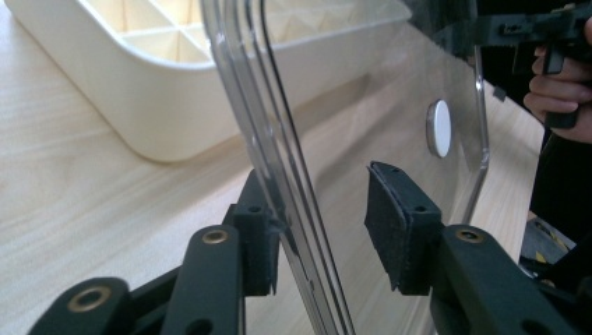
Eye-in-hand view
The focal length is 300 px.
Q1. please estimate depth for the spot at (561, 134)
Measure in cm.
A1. Estimated at 32.3 centimetres.

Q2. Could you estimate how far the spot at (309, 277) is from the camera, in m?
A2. I'd estimate 0.088 metres.

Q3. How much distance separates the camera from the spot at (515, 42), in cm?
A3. 26.5 centimetres from the camera.

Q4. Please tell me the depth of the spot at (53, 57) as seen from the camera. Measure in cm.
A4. 19.5 centimetres.

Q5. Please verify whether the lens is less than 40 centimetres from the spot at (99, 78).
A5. Yes.

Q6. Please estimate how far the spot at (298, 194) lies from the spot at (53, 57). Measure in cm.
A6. It's about 20.9 centimetres.

